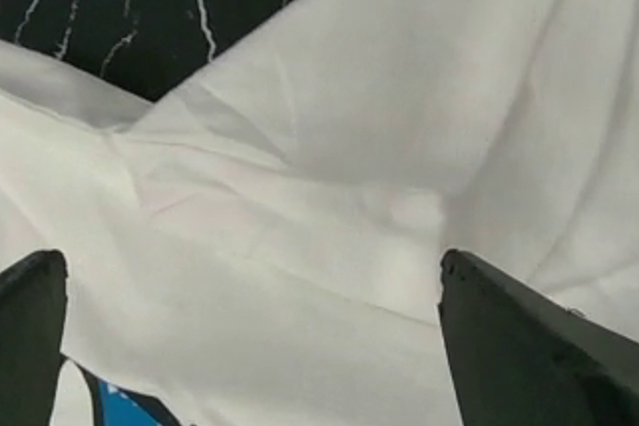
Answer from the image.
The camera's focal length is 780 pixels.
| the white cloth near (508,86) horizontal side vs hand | right |
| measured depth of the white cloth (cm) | 22 |
